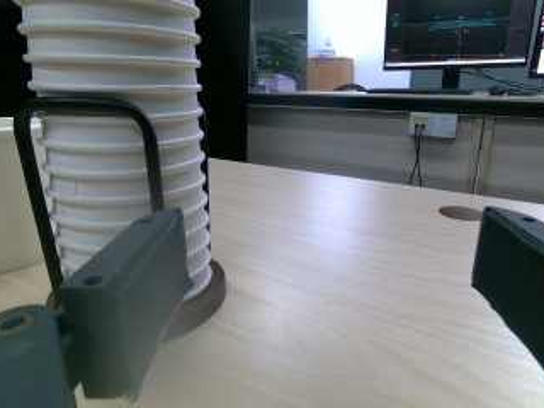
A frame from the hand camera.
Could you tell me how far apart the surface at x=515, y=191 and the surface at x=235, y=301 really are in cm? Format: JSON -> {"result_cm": 132.9}
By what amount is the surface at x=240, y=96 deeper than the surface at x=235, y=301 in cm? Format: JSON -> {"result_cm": 120.6}
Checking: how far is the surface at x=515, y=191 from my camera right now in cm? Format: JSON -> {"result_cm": 123.1}
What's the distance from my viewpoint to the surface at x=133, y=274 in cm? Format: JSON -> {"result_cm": 7.4}
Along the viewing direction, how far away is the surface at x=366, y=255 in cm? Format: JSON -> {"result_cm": 29.9}
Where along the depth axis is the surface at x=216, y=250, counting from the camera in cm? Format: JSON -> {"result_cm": 32.0}
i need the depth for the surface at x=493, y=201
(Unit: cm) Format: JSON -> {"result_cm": 42.7}
